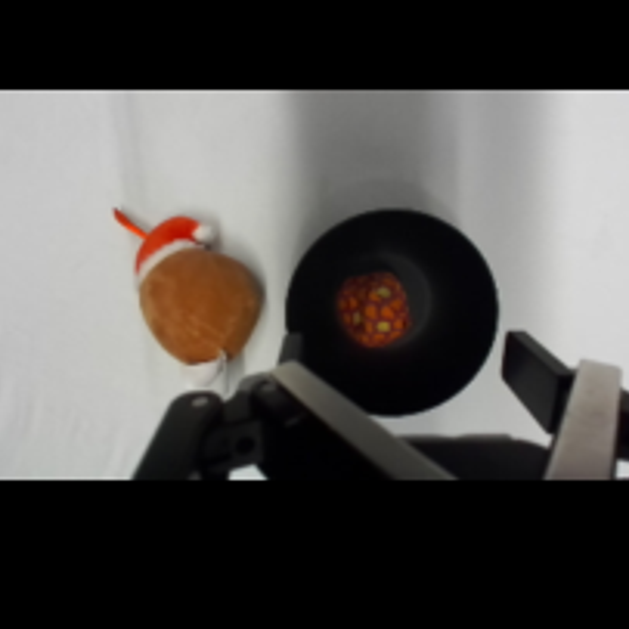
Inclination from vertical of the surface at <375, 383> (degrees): 43
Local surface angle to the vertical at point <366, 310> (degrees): 88
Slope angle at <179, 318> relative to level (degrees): 9
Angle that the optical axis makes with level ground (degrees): 77
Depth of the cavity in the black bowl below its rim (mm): 54
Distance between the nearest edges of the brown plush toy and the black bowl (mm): 24
